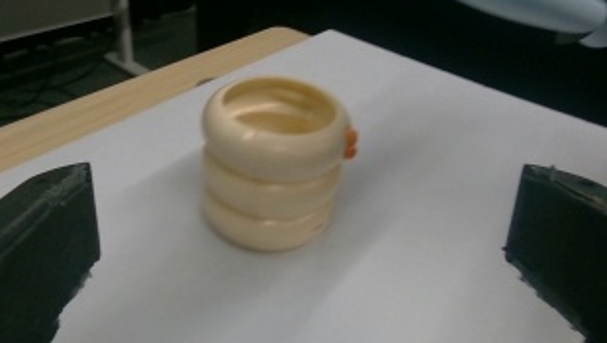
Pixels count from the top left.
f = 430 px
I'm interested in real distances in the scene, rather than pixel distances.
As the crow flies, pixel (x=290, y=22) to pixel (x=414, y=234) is 1.38 m.
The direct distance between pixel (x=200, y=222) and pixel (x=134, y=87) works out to 0.26 m.
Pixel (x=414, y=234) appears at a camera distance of 0.36 m.
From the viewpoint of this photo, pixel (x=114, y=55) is 1.86 m away.
